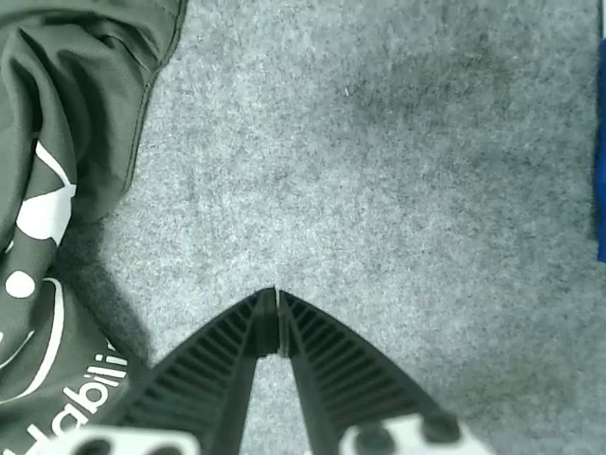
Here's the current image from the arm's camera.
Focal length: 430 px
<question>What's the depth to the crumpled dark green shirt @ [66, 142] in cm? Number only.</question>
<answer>17.1</answer>
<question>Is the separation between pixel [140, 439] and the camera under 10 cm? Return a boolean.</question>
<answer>True</answer>
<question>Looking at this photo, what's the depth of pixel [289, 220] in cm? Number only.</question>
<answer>20.8</answer>
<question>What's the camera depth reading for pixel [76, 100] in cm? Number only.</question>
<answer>17.7</answer>
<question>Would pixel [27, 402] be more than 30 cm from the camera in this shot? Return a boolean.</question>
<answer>False</answer>
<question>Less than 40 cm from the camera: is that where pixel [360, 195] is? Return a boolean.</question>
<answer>True</answer>
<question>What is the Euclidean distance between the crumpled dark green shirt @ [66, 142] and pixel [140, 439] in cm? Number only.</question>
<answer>13.8</answer>
